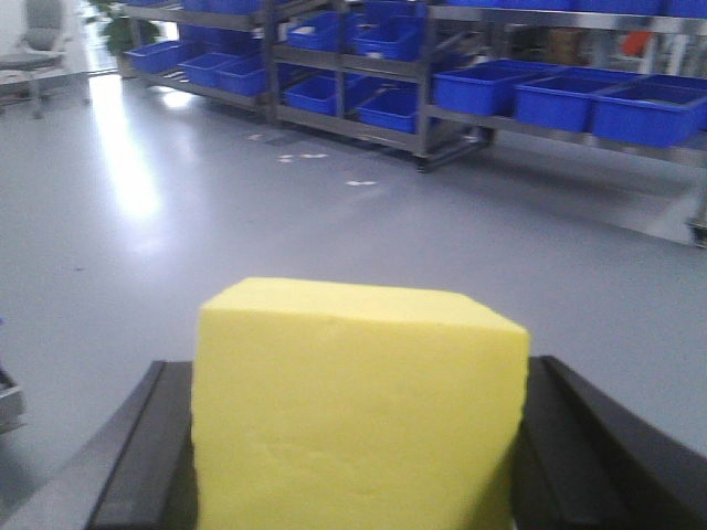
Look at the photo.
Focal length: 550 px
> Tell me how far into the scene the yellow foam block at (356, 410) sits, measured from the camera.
Approximately 0.09 m.
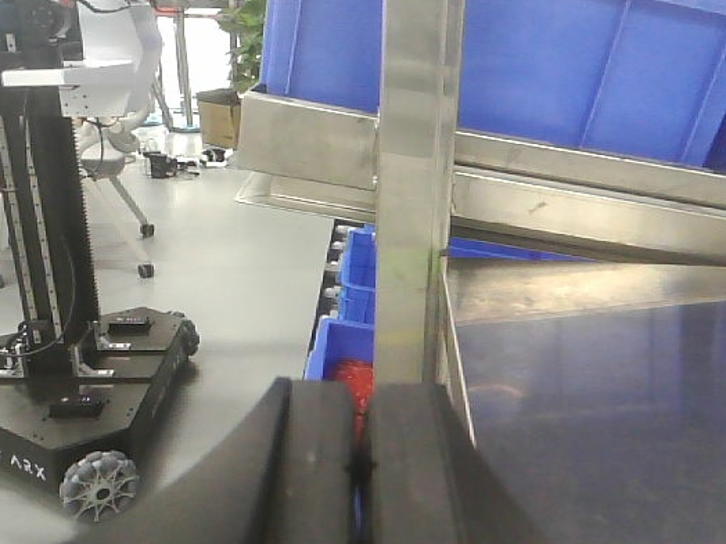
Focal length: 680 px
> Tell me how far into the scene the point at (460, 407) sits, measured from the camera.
Approximately 0.40 m.
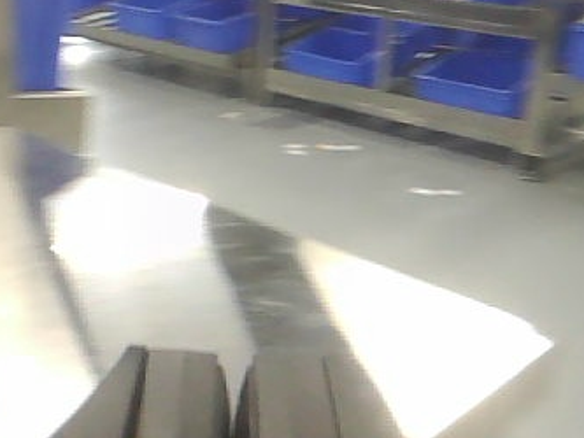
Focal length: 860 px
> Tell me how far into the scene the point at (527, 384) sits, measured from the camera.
Approximately 0.46 m.
